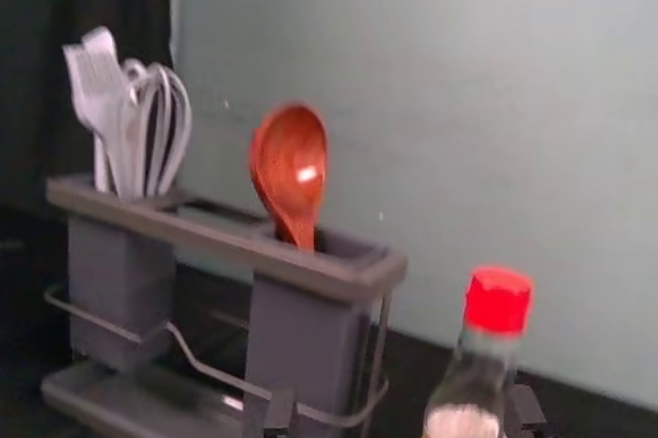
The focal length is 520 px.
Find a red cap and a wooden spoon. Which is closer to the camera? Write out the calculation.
Red cap: pixel (500, 292), depth ~ 23.0 cm
Wooden spoon: pixel (289, 143), depth ~ 29.7 cm
Comparison: 23.0 < 29.7
Answer: red cap
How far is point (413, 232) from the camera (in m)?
0.849
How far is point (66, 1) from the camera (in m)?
0.812
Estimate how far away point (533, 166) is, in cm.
76.3
